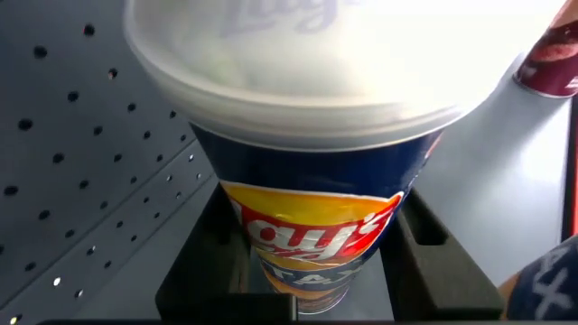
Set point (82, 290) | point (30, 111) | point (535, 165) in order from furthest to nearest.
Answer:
point (535, 165), point (82, 290), point (30, 111)

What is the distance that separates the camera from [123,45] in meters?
0.19

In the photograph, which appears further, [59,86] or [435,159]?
[435,159]

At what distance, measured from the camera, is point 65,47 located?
0.16 m

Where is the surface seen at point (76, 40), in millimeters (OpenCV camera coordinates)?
(-123, -75, 167)

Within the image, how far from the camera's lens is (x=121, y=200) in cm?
22.4

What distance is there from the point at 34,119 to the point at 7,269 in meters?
0.09

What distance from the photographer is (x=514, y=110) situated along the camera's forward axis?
0.33 m

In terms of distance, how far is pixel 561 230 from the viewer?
9.27 inches

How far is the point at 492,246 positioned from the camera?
0.23 m

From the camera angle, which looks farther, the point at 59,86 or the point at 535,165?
the point at 535,165

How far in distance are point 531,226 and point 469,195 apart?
0.161 feet

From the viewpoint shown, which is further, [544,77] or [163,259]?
[544,77]

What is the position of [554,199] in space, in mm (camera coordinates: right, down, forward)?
(231, 25, 255)

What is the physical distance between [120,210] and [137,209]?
1.4cm

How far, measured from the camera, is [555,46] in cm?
31.6

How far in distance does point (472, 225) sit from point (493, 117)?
0.508ft

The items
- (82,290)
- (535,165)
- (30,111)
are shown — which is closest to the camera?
(30,111)

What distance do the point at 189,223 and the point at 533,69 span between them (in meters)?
0.42

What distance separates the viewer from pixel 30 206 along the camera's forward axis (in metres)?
0.17

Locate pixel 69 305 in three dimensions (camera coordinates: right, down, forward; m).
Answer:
(-0.163, 0.100, 0.215)

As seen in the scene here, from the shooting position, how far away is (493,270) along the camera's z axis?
0.22 m

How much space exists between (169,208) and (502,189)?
303mm
